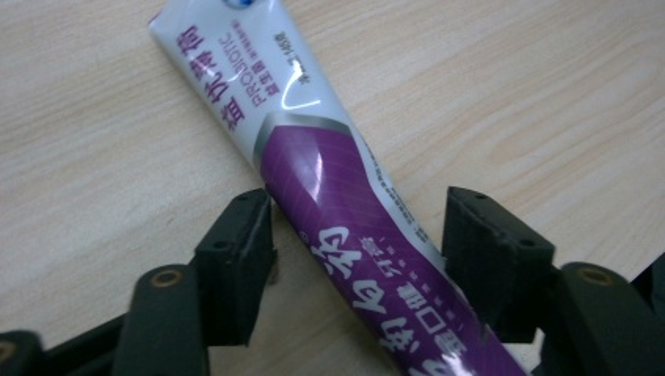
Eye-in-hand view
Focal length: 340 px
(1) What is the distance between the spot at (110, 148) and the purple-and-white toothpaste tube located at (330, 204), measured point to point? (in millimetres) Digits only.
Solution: 76
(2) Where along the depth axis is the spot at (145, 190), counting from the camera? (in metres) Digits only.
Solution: 0.11
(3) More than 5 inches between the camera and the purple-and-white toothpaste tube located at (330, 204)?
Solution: No
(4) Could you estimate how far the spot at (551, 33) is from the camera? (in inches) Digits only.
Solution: 6
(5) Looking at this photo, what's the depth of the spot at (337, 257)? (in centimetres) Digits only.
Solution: 8
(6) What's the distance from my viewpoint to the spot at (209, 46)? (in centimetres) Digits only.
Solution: 10
